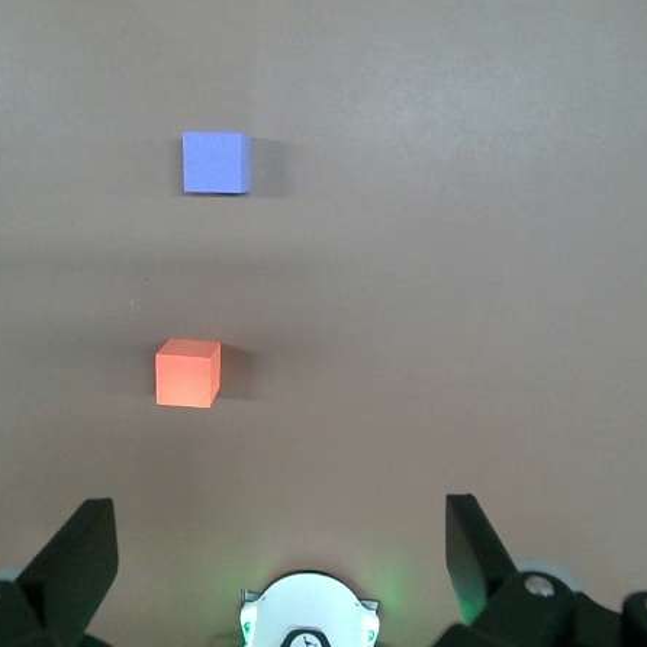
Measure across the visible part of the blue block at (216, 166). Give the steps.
True span ≈ 6.0 cm
Endpoints: (216, 132), (216, 193)
Span in pixels = 193 - 132 = 61 px
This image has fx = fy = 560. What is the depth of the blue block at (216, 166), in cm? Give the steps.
Distance = focal length · true span / span in pixels = 560 · 6.0 / 61 = 55.1 cm
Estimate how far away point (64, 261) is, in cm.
66.3
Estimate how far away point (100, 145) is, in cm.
62.9
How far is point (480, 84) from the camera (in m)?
0.594
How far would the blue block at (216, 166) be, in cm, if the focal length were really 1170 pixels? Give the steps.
Distance = focal length · true span / span in pixels = 1170 · 6.0 / 61 = 115.1 cm
